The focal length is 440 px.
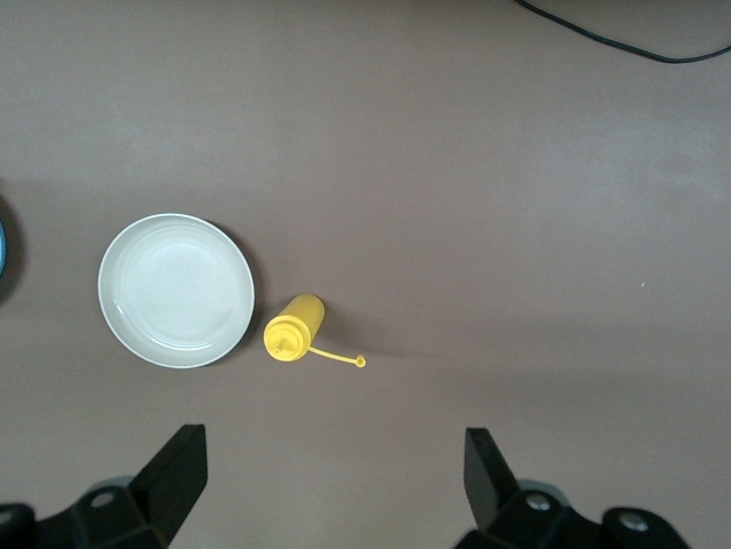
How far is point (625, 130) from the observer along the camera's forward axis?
0.543 metres

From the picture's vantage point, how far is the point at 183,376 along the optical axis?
596mm

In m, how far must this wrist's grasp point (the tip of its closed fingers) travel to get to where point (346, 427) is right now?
0.462

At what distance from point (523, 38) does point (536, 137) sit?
0.118 metres

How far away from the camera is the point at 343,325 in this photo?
58.1cm

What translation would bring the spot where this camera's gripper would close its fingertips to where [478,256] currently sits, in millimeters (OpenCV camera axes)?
(151, -85, 403)

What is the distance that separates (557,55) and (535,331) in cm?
34.3

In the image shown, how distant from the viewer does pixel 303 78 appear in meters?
0.539

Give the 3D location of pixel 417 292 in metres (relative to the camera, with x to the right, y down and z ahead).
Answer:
(0.063, 0.020, 0.574)

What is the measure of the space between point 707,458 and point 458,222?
18.76 inches

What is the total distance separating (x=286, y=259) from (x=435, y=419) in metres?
0.294

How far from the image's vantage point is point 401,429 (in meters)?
0.601

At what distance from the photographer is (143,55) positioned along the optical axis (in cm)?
53.7

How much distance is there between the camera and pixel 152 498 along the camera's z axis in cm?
11.3

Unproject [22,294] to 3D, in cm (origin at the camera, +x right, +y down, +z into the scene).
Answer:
(-46.1, 2.4, 58.3)

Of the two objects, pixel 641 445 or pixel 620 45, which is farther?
pixel 641 445

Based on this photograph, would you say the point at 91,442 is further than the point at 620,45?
Yes

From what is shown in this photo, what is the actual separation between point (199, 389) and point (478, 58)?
557 mm

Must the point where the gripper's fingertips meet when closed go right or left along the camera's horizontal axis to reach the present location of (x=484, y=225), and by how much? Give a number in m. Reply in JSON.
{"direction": "right", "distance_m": 0.159}

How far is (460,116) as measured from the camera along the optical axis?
543 mm

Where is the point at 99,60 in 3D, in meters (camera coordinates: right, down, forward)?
(-0.330, -0.266, 0.539)

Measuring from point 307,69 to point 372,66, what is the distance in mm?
80

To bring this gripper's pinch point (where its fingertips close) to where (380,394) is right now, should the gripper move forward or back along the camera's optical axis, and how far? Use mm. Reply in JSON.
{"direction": "forward", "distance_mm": 430}

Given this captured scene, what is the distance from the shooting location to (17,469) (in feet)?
2.029

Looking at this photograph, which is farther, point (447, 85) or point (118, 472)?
point (118, 472)
